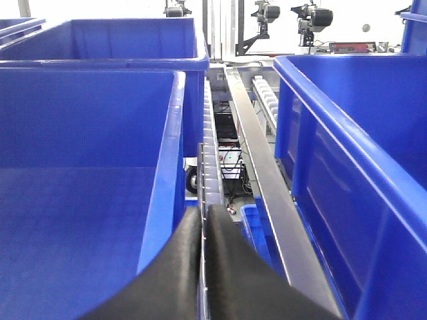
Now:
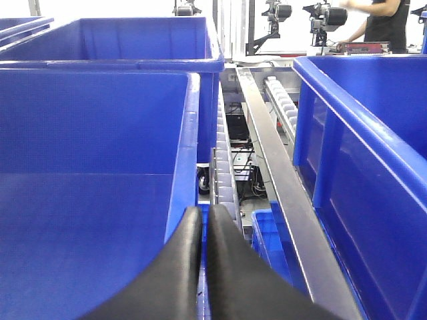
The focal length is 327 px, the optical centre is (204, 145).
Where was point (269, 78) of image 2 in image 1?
[256, 77]
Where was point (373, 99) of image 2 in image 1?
[348, 95]
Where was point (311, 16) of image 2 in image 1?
[299, 17]
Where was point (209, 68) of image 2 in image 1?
[195, 66]
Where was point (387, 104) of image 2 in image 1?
[362, 100]
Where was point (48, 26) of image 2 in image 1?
[40, 27]
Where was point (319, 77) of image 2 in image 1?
[295, 74]
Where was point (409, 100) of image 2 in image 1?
[382, 96]
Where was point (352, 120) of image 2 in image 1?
[320, 112]
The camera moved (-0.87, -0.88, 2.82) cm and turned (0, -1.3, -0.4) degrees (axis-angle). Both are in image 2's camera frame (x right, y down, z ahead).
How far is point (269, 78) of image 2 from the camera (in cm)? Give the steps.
Same point in image 1: (256, 77)
Lens distortion: small
With the camera's turn undone = (256, 77) rotated by (0, 1.3, 0.4) degrees = (264, 77)
Shift in x = 264 - 269 = -5 px, too small to triangulate
Depth by eye ≈ 95.7 cm
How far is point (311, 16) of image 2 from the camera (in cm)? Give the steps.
Same point in image 1: (299, 17)
Lens distortion: small
With the camera's turn undone = (299, 17) rotated by (0, 1.3, 0.4) degrees = (308, 17)
Shift in x = 308 - 311 = -3 px, too small to triangulate
Depth by eye ≈ 175.2 cm
